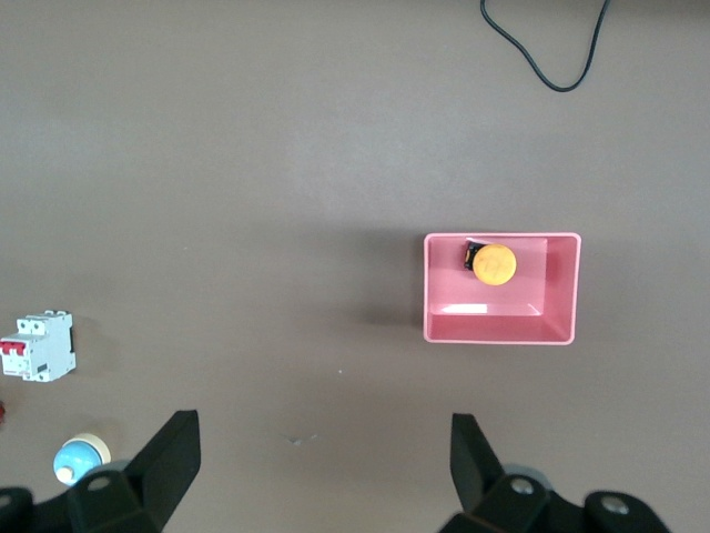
The depth of the yellow button @ (494, 261) is 39.5 cm.
The range from the camera to the pink box @ (530, 310) is 48.1 cm.
The width across the pink box @ (530, 310) works out to 15.5 cm.
